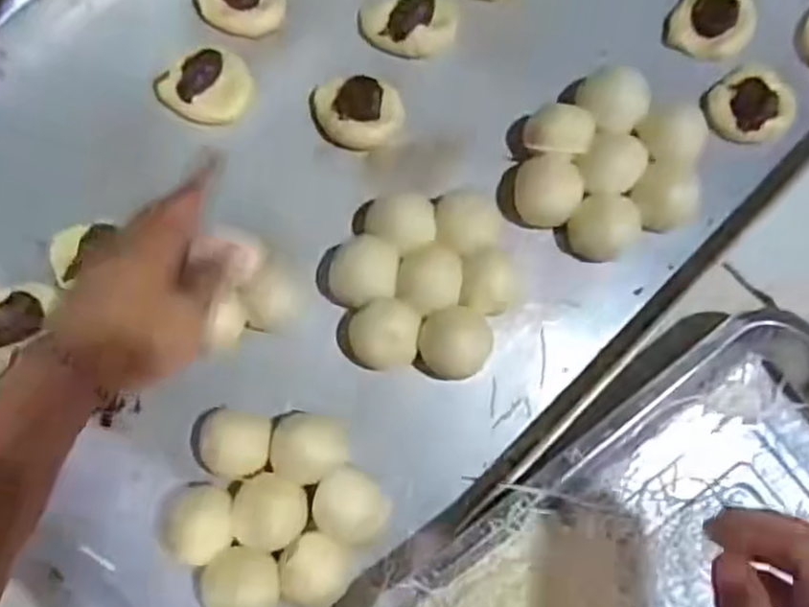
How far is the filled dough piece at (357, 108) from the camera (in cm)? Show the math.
Opposite edges: (312, 112), (405, 112)
True size: about 6.3 cm
Size in pixels = 405 - 312 = 93 px
Focal length: about 750 px
Distance = focal length * true size / size in pixels = 750 * 6.3 / 93 = 50.8 cm
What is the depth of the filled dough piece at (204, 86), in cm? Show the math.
Opposite edges: (154, 86), (254, 86)
True size: about 6.7 cm
Size in pixels = 254 - 154 = 100 px
Distance = focal length * true size / size in pixels = 750 * 6.7 / 100 = 50.2 cm
